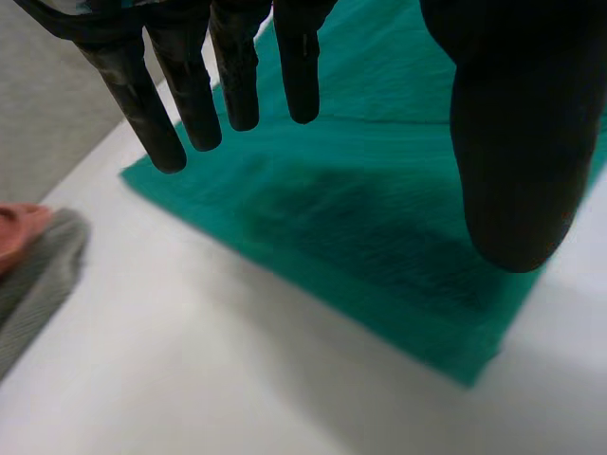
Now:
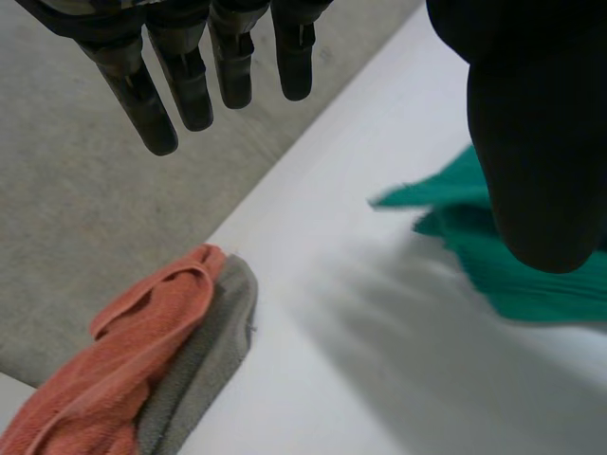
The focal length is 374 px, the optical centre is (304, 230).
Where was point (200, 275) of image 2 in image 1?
[14, 217]
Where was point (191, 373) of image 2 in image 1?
[0, 316]
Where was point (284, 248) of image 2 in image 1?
[120, 189]
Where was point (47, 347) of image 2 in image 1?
out of view
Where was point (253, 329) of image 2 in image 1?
[84, 264]
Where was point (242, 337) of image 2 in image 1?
[67, 270]
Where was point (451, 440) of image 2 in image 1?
[263, 280]
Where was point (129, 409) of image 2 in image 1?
out of view
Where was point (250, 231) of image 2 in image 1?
[85, 186]
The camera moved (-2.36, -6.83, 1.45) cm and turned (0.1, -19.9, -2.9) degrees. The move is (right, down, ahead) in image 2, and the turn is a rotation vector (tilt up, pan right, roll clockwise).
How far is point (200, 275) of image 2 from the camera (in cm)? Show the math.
In image 1: (14, 217)
Lens distortion: small
Corrected for the turn = (14, 217) rotated by (-0.1, 19.9, 2.9) degrees = (184, 211)
Parallax in y = 211 − 275 = -64 px
Pixels from centre = 211 − 230 = -19 px
Depth = (focal length × move down − pixels from centre × move ahead) ÷ parallax = (374 × (-6.83) − (-19) × 1.45) ÷ (-64) = (-2554.42 − (-27.55)) ÷ (-64) = -2526.87 ÷ (-64) = 39.5 cm
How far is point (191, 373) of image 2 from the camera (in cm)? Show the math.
In image 1: (0, 316)
Lens distortion: small
Corrected for the turn = (0, 316) rotated by (-0.1, 19.9, 2.9) degrees = (171, 291)
Parallax in y = 291 − 373 = -82 px
Pixels from centre = 291 − 230 = 61 px
Depth = (focal length × move down − pixels from centre × move ahead) ÷ parallax = (374 × (-6.83) − 61 × 1.45) ÷ (-82) = (-2554.42 − 88.45) ÷ (-82) = -2642.87 ÷ (-82) = 32.2 cm
